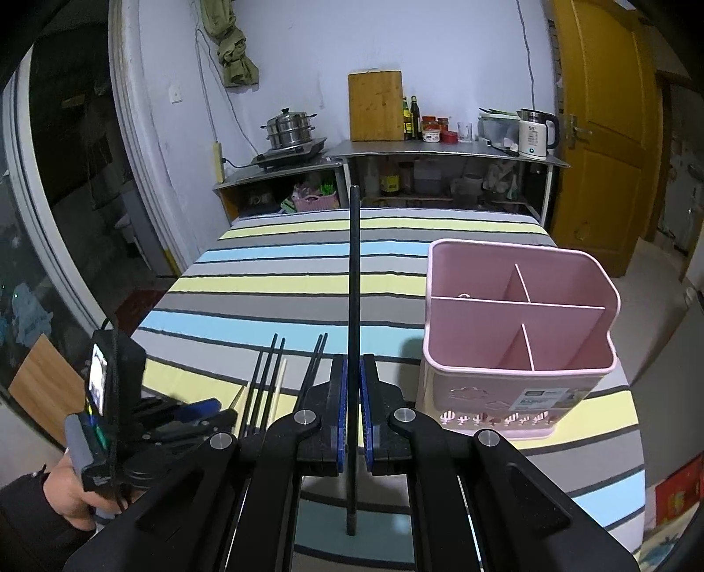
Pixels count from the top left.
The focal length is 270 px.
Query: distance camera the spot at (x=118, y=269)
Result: It's about 238.9 cm away.
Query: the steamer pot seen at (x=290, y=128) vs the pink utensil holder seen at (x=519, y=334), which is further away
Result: That would be the steamer pot.
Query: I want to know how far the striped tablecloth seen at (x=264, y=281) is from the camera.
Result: Looks like 44.2 cm.
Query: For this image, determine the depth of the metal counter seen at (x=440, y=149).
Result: Roughly 107.2 cm.
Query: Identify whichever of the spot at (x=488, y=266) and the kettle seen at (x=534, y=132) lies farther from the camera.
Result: The farther one is the kettle seen at (x=534, y=132).
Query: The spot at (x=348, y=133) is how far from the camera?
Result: It's roughly 144.6 cm from the lens.
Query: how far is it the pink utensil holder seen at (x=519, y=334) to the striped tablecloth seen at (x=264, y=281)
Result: My estimate is 38.6 cm.
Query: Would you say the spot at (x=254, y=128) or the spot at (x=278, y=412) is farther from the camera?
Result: That would be the spot at (x=254, y=128).
